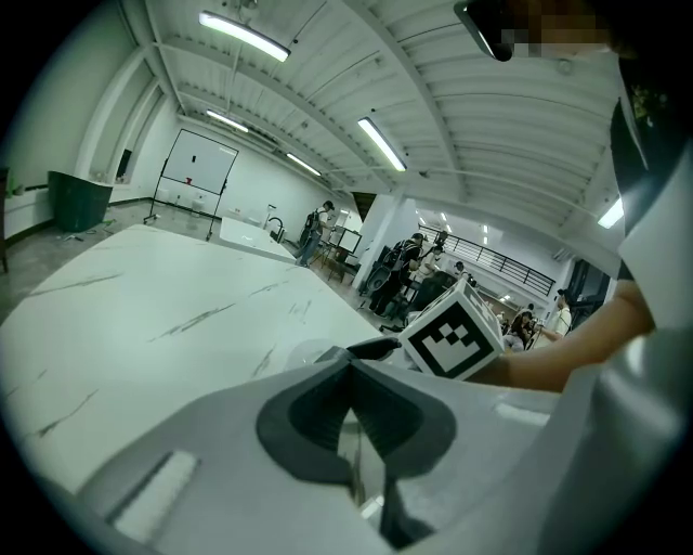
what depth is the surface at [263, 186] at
424.2 cm.
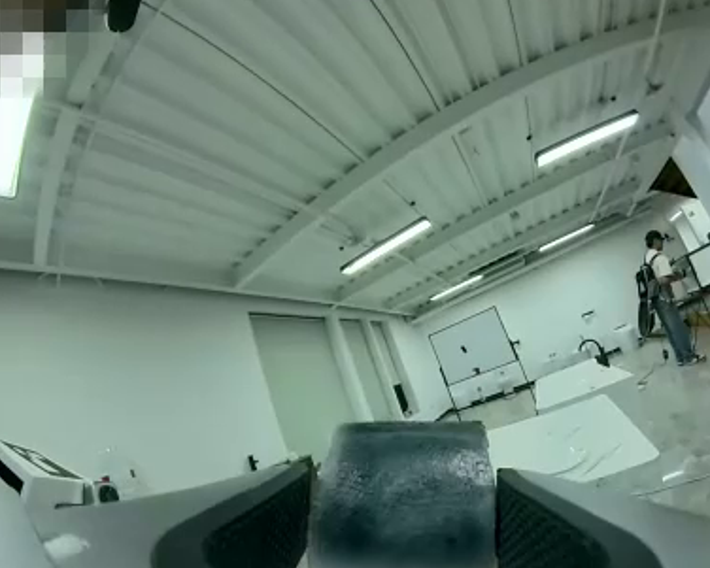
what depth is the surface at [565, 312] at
438.0 cm.
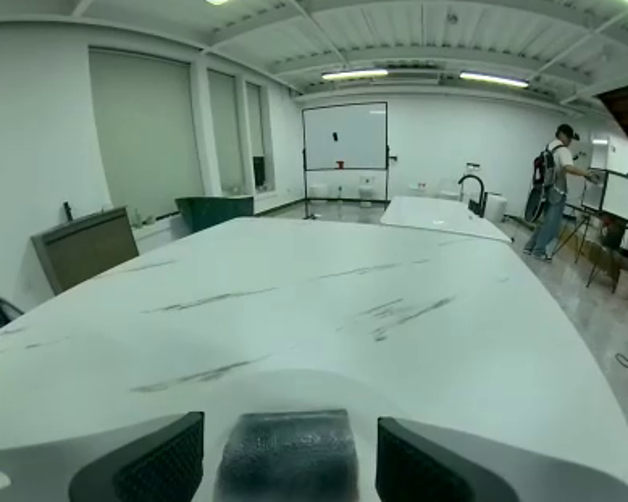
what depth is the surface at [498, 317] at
23.3 cm.
